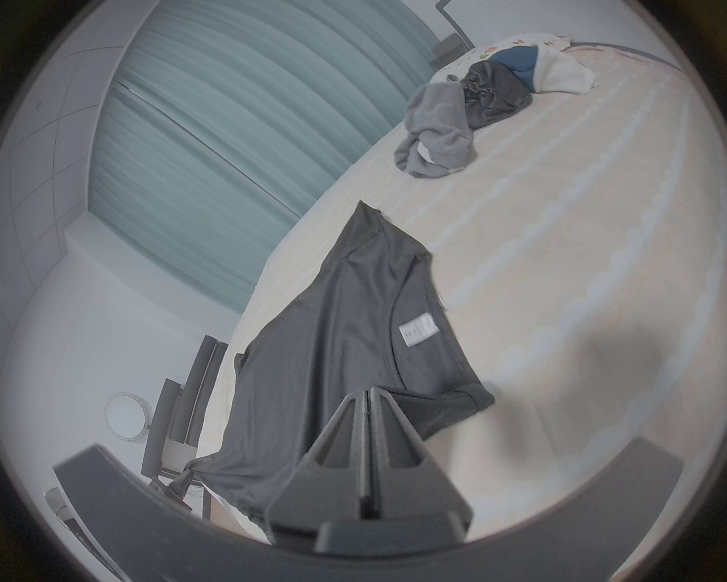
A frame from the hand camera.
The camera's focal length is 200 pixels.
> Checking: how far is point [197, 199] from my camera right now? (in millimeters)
1263
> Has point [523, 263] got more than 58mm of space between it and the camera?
Yes.
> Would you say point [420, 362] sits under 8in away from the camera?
Yes.
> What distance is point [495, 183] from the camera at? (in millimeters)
188
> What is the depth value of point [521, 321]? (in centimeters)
11.5
